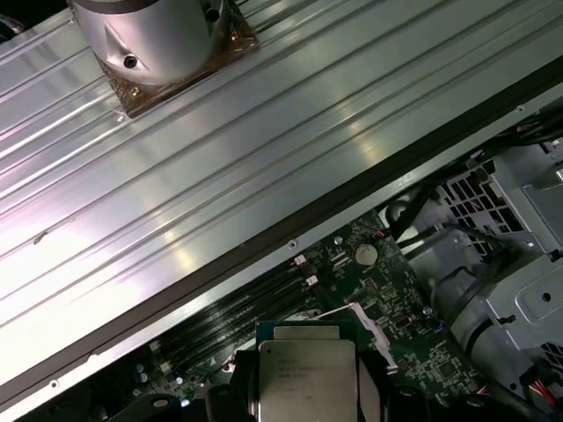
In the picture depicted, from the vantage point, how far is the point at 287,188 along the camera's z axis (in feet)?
1.174

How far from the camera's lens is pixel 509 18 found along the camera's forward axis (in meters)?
0.370

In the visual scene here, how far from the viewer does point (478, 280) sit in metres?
0.244

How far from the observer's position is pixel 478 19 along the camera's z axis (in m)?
0.370

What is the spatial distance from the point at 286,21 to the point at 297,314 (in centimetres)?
30.7

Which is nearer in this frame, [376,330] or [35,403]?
[35,403]

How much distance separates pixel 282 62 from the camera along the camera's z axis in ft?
1.217

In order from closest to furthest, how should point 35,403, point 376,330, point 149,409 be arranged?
point 149,409, point 35,403, point 376,330

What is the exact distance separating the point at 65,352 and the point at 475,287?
0.841ft

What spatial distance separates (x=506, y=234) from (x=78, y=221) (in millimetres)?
397

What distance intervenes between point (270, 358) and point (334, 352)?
0.087 ft

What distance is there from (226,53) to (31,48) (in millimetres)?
226

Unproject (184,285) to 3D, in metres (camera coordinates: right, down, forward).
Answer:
(-0.049, 0.035, 0.174)

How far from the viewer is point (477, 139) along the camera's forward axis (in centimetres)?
17.8

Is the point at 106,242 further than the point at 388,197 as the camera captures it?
Yes

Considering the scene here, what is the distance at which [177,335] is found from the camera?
0.314 metres

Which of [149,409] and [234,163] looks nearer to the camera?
[149,409]

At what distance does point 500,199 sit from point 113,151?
363 mm

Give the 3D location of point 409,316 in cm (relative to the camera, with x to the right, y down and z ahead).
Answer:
(11.3, 8.9, 30.6)

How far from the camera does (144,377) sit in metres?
0.308

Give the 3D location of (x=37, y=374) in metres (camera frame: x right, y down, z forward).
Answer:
(-0.121, 0.078, 0.170)

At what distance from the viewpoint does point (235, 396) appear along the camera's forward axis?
0.105 metres

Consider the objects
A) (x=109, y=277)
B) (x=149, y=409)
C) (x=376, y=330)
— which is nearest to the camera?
(x=149, y=409)
